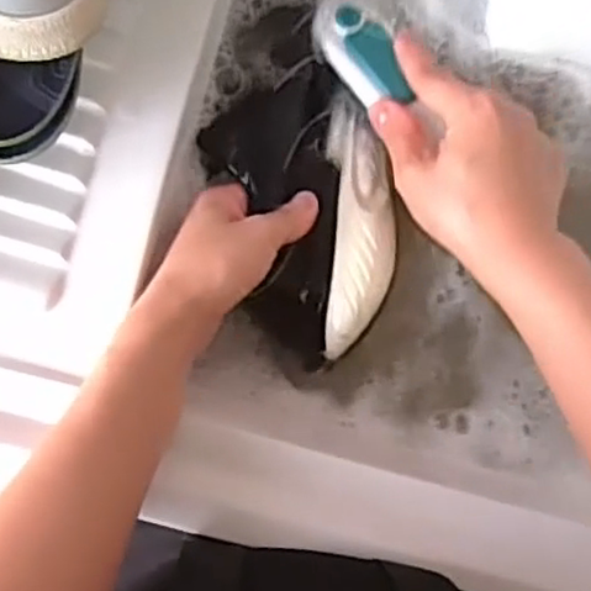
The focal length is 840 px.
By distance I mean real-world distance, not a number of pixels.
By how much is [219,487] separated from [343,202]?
0.191m

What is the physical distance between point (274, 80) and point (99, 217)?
0.493ft

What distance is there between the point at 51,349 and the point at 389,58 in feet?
0.896

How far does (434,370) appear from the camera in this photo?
1.823 feet

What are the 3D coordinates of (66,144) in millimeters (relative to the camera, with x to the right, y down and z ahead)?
(-128, -84, 462)

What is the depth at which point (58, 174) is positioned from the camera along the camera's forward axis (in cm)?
45.9

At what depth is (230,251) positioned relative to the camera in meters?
0.455

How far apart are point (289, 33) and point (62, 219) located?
0.189 m

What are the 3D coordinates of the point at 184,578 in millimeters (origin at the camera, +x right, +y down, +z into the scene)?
(-51, 132, 377)

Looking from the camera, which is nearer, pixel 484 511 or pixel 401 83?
pixel 484 511

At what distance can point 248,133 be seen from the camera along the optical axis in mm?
536

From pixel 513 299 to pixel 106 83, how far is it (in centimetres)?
24.8

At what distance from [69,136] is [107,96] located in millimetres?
31

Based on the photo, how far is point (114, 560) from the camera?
1.219 ft

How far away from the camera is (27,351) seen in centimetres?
44.9

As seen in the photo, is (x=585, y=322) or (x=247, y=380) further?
(x=247, y=380)

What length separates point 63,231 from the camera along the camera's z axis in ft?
1.510

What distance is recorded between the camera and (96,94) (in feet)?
1.534

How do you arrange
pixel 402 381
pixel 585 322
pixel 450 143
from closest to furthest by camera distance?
pixel 585 322 → pixel 450 143 → pixel 402 381

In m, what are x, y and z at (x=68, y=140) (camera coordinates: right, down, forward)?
(-0.127, -0.086, 0.462)

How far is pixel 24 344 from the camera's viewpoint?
44.8 cm

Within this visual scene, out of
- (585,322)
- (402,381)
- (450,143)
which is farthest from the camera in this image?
(402,381)
